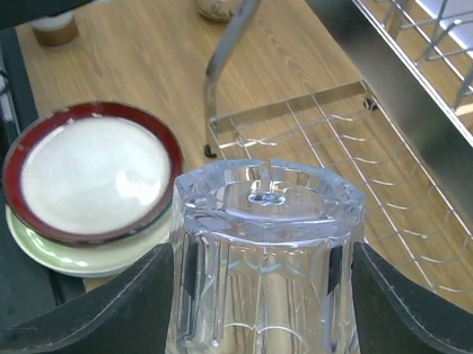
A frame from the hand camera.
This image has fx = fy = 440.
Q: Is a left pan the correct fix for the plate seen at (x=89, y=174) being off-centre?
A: yes
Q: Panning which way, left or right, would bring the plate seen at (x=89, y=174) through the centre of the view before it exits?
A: left
